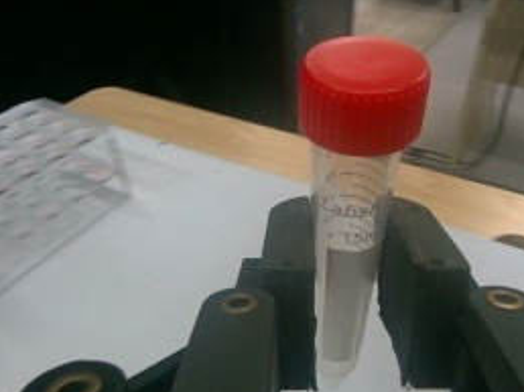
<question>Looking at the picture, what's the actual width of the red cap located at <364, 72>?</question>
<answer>~1.8 centimetres</answer>
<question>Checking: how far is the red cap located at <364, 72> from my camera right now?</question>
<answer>~6.1 centimetres</answer>
